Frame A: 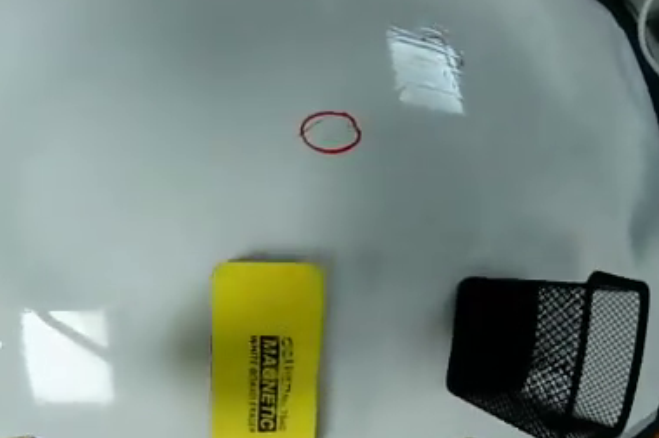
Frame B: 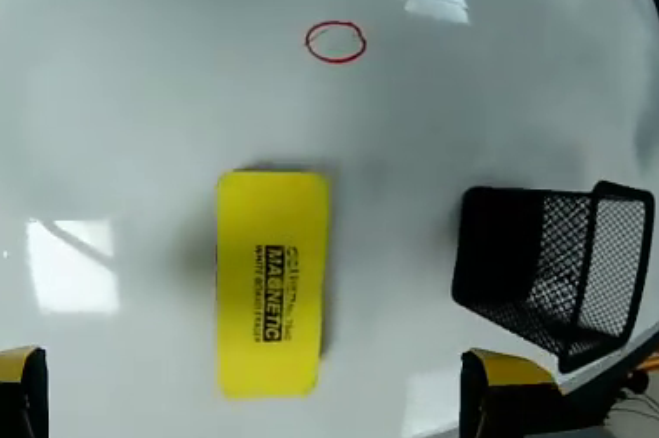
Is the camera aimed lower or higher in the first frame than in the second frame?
higher
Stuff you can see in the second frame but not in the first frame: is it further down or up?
down
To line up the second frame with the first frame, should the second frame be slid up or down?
down
